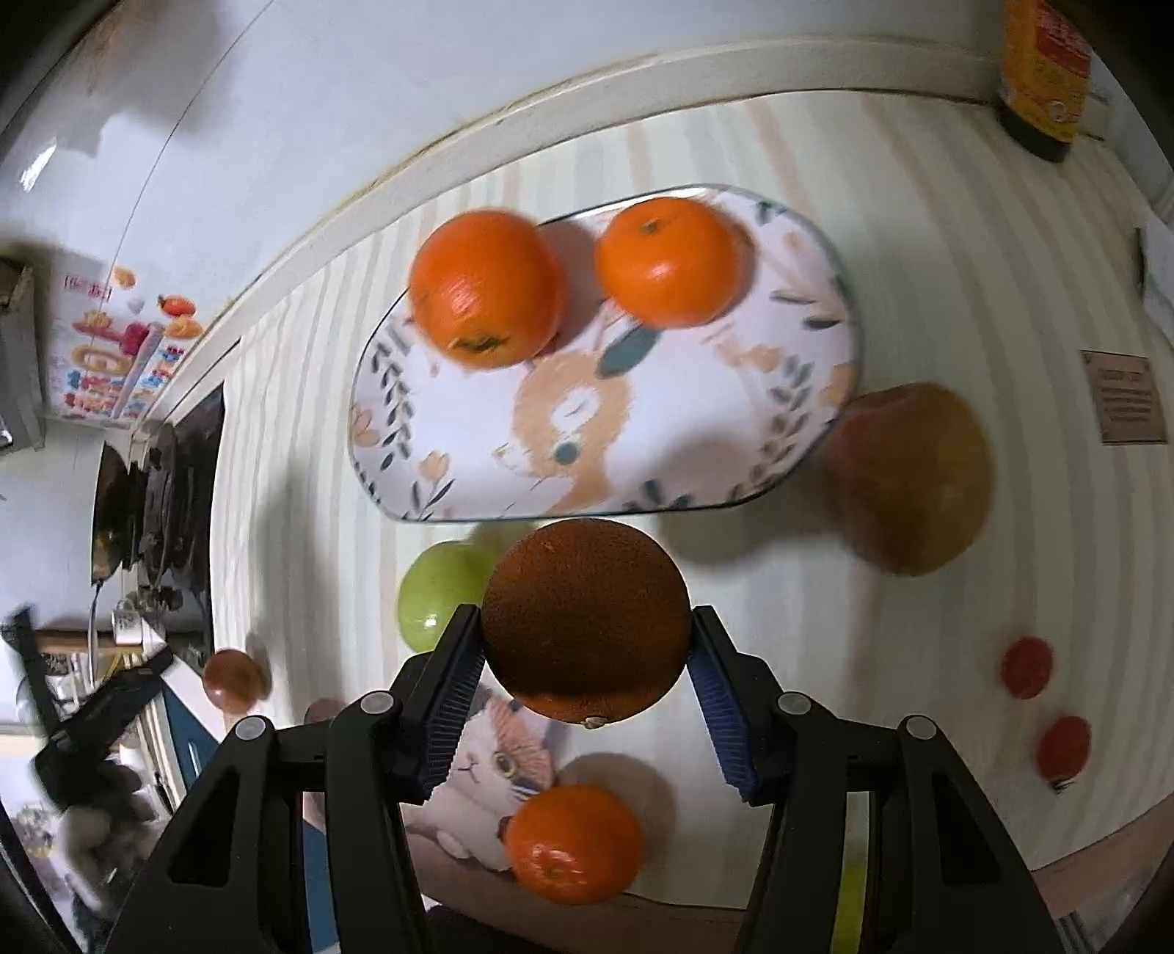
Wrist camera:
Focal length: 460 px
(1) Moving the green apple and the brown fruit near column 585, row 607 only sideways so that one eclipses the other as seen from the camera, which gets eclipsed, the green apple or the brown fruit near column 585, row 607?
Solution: the green apple
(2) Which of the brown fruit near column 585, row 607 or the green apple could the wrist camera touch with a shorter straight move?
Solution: the brown fruit
